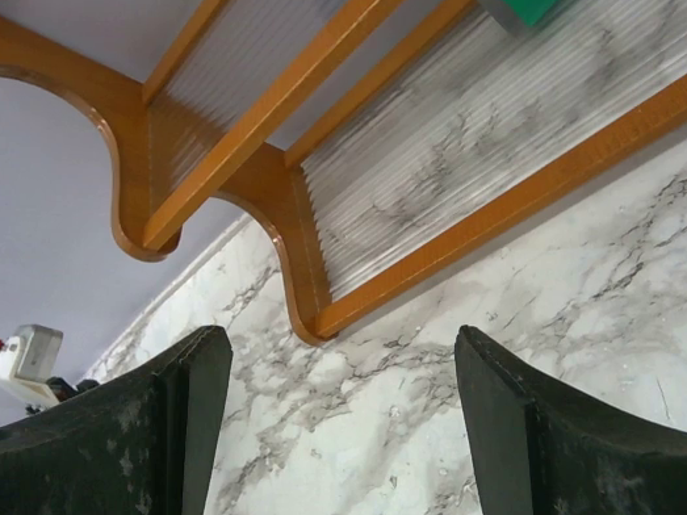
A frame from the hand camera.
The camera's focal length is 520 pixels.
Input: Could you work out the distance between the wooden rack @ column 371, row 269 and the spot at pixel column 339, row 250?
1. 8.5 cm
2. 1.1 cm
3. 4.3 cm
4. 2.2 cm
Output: 3
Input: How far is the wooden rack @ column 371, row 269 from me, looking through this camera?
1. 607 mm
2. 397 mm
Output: 2
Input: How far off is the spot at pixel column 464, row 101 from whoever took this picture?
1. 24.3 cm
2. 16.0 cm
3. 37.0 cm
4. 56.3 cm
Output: 3
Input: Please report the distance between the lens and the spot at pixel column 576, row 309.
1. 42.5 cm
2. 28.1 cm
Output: 2
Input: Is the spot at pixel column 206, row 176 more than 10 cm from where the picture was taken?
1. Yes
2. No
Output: 1
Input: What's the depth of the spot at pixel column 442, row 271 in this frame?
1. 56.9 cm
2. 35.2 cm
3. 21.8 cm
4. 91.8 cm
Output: 2
